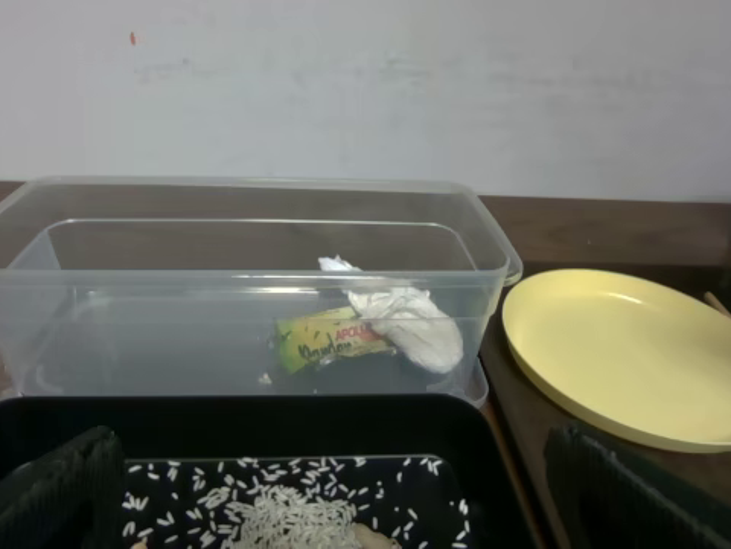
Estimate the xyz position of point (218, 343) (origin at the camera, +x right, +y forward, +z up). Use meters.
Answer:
(-0.085, 0.280, -0.040)

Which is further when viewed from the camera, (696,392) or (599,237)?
(599,237)

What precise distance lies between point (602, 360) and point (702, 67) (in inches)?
15.84

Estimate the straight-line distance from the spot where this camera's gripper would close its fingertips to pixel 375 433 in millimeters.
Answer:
187

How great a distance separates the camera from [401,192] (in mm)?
370

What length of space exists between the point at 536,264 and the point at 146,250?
13.84 inches

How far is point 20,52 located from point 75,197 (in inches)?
11.07

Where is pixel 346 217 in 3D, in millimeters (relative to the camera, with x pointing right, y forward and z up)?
(-15, 376, 43)

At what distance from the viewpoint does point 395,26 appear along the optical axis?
1.686 ft

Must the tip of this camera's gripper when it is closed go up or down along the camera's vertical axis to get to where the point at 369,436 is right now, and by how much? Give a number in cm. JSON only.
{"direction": "down", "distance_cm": 5.6}

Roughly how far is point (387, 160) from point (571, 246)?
224mm

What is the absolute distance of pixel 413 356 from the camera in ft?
1.00

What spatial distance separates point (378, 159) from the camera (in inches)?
23.09

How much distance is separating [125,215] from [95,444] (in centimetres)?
30.9

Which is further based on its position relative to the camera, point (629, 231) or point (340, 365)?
point (629, 231)

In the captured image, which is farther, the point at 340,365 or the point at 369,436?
the point at 340,365

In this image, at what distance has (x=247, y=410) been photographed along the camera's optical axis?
0.26 metres

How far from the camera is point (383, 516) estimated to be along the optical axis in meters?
0.25

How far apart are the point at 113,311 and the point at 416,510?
19.1 centimetres

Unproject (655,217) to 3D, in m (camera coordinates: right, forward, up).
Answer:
(0.343, 0.608, 0.068)

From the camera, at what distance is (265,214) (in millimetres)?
369

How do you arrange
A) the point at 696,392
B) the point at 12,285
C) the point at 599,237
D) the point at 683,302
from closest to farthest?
the point at 12,285 → the point at 696,392 → the point at 683,302 → the point at 599,237

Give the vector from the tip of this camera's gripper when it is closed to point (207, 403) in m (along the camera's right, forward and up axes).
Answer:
(-0.075, 0.159, -0.034)

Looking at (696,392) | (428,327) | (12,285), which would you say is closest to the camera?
(12,285)

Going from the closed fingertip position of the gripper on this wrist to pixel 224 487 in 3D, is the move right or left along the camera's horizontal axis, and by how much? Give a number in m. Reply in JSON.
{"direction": "left", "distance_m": 0.066}

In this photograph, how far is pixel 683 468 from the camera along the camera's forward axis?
0.29 meters

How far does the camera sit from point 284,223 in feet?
1.23
